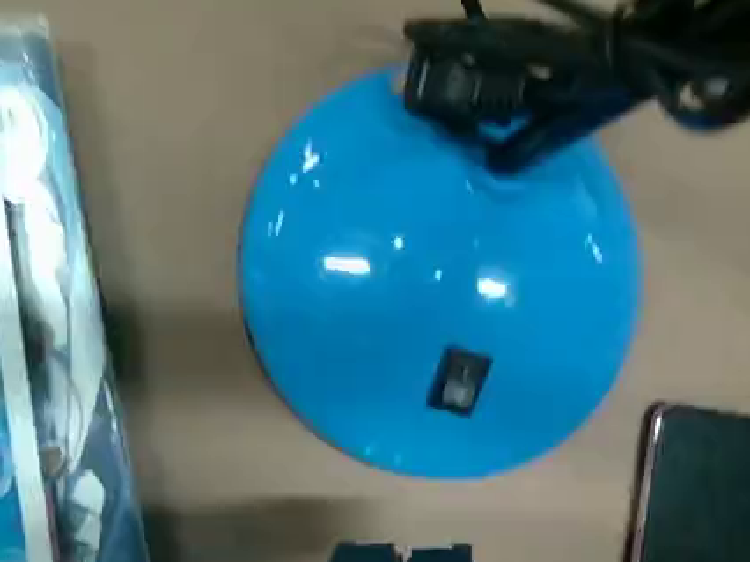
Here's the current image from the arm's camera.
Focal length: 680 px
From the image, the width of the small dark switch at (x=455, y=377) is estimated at 1.5 cm.
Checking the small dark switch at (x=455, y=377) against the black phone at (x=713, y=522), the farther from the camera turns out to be the black phone.
